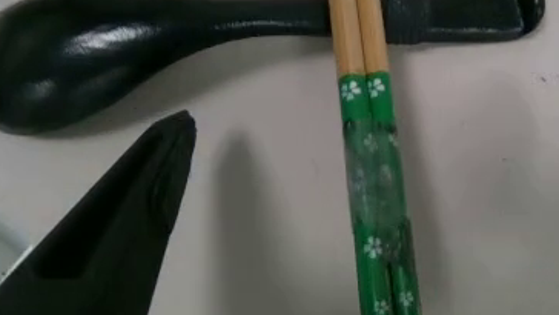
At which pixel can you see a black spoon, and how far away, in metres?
(174,33), 0.127 metres

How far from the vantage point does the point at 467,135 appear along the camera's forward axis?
0.454ft

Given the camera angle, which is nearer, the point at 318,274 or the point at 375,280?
the point at 375,280

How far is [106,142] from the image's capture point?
149 millimetres

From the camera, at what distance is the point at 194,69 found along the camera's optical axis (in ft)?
0.493

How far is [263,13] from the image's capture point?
12.8 centimetres

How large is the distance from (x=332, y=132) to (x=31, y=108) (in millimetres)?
79

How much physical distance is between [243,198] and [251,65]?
0.128 ft

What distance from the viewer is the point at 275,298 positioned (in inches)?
5.39

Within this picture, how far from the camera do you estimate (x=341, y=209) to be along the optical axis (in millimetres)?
139

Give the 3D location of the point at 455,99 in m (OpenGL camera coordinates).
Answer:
(0.051, 0.017, -0.141)

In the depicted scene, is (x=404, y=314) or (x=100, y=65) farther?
(x=100, y=65)

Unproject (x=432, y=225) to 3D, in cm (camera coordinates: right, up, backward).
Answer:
(4.2, -1.9, -13.5)

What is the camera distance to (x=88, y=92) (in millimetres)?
135

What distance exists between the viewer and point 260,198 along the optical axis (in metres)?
0.142

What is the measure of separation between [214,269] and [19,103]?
0.219 feet

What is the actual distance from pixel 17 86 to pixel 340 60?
0.083 meters

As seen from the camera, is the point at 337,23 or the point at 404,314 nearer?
the point at 404,314
